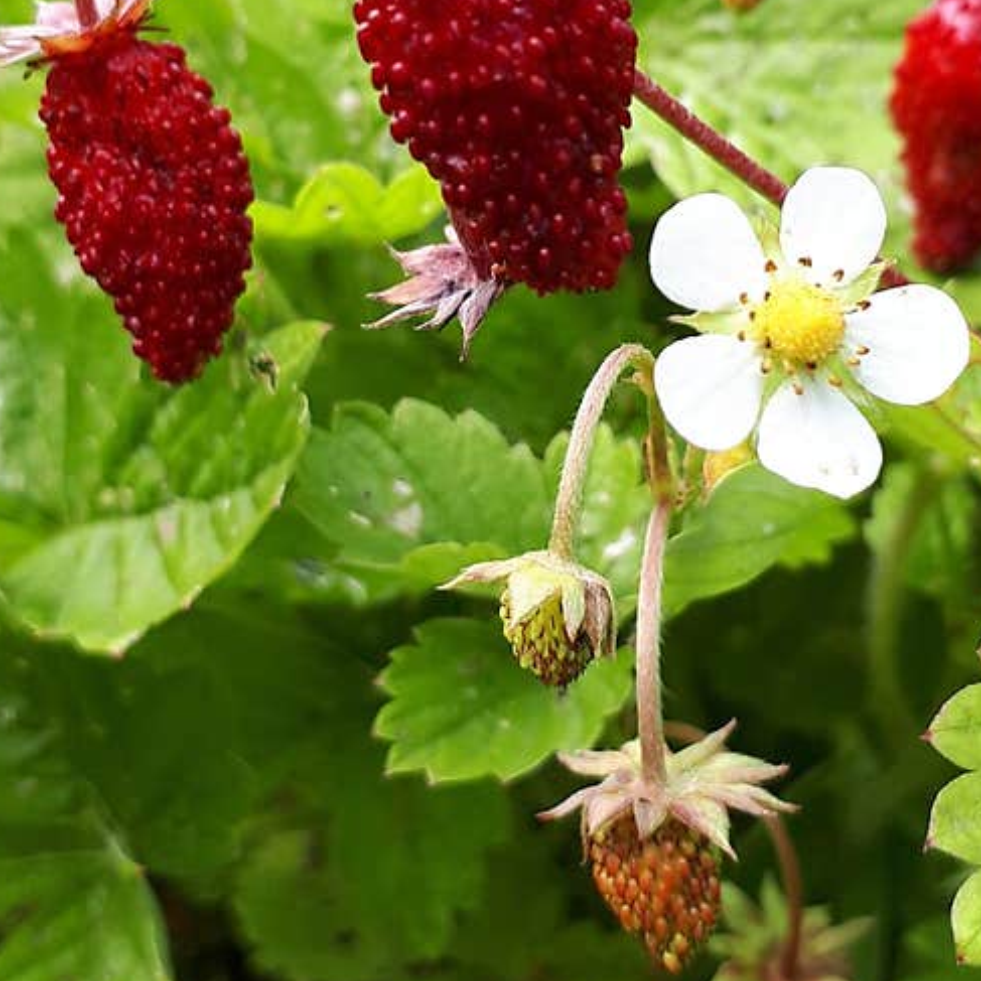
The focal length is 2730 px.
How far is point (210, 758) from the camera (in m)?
0.162
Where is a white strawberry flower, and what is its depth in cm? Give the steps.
Position in the image: (796, 331)
Opposite edges: (685, 198), (881, 466)
Apparent size = sqrt((881 - 685)^2 + (466 - 198)^2) = 332 px
Actual size: about 1.6 cm
Distance = focal length * actual size / apparent size = 2730 * 1.6 / 332 = 13.2 cm
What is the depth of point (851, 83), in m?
0.192
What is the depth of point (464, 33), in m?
0.120
